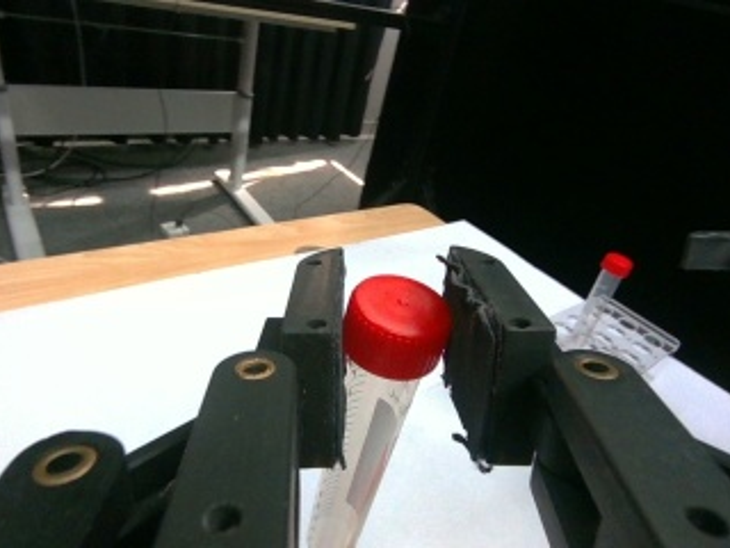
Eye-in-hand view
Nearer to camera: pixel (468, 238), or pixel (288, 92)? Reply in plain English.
Measured from the camera, the closer of pixel (468, 238) and pixel (288, 92) is pixel (468, 238).
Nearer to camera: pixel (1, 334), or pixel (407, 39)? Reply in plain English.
Measured from the camera, the closer of pixel (1, 334) and pixel (407, 39) is pixel (1, 334).
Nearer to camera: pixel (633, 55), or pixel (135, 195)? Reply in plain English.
Measured from the camera, the closer of pixel (633, 55) and pixel (135, 195) is pixel (633, 55).
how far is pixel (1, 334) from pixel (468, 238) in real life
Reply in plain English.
The vector from pixel (468, 238) to pixel (1, 334) has a length of 53.6 cm.
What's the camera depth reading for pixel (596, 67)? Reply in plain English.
Seen from the camera, pixel (596, 67) lies at a depth of 110.1 cm.
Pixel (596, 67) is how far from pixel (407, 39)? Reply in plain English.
distance from pixel (407, 39) to pixel (596, 67) is roughly 57.1 cm
